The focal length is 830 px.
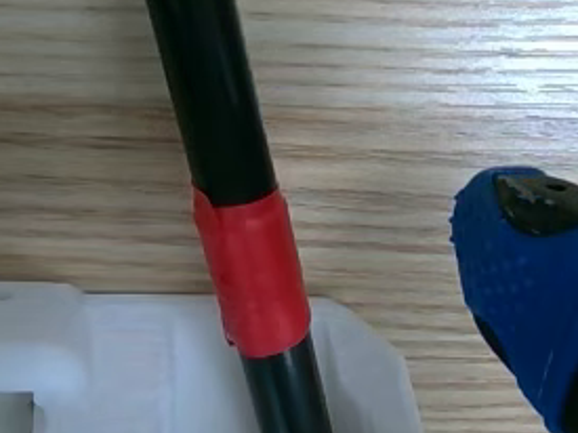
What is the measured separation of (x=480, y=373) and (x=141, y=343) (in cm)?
7.7

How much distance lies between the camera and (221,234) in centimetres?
10.7

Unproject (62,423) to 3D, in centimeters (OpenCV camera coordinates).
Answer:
(-3.6, 3.3, 13.1)

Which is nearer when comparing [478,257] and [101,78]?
[478,257]

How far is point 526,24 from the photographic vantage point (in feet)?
0.465

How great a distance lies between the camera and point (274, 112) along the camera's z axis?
0.458 feet

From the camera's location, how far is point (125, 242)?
0.479 feet

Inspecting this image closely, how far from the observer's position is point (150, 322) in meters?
0.145

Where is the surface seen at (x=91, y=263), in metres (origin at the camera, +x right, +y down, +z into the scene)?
(-0.036, 0.009, 0.147)

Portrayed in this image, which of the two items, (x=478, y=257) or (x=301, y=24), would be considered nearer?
(x=478, y=257)

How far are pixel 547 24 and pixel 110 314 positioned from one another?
0.090 metres

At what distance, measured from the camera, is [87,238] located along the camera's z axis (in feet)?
0.473

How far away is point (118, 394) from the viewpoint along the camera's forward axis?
0.136m

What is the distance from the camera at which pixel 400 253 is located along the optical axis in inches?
6.34

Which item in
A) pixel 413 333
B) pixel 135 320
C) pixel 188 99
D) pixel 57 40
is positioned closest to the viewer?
pixel 188 99

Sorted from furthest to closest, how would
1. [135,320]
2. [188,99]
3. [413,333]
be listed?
1. [413,333]
2. [135,320]
3. [188,99]

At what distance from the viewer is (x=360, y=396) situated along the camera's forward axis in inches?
5.18

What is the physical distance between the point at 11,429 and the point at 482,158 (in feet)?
0.327

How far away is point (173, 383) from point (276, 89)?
53 mm

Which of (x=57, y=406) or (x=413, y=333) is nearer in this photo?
(x=57, y=406)

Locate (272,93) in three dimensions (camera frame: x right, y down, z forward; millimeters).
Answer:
(-3, -21, 138)

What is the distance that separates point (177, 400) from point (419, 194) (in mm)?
57
